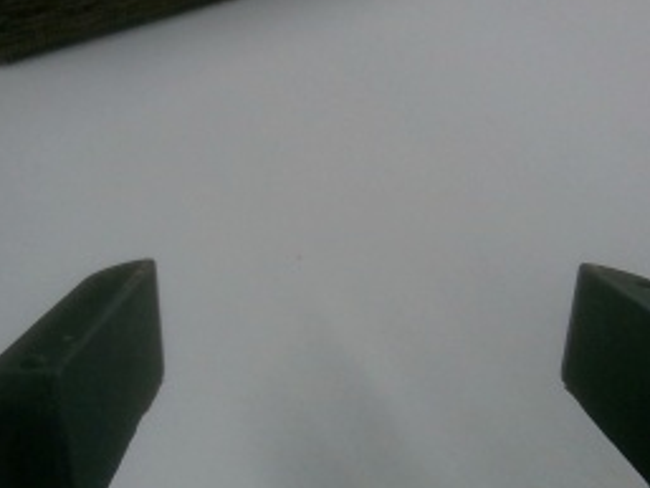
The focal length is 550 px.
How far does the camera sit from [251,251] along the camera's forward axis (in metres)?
0.233

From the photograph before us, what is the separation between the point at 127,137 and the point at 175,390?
0.148 metres

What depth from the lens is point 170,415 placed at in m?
0.185

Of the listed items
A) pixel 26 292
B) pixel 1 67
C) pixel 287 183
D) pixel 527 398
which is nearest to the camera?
pixel 527 398

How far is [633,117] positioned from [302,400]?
0.236m

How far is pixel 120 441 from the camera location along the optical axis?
81mm

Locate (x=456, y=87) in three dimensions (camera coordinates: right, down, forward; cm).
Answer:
(7.4, -8.8, 31.3)

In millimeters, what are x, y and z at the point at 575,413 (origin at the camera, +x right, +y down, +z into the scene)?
(85, 58, 187)

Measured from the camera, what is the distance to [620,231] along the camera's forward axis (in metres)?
0.243

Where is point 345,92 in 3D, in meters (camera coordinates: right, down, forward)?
(0.011, -0.085, 0.309)

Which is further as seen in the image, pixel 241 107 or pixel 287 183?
pixel 241 107

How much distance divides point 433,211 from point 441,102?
0.084 metres

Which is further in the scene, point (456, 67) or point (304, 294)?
point (456, 67)

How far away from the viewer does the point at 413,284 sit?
0.222 metres

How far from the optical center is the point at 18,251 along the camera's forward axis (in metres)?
0.232

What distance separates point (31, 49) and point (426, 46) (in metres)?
0.240

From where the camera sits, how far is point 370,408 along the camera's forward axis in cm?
18.8

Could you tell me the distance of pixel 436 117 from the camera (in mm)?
295

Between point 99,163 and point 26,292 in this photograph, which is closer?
point 26,292

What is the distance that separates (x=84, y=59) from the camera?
0.328 m

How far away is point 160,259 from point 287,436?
94 millimetres

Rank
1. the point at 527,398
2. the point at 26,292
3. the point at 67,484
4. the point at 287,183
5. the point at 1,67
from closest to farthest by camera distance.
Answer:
the point at 67,484
the point at 527,398
the point at 26,292
the point at 287,183
the point at 1,67

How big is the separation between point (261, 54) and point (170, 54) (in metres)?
0.055
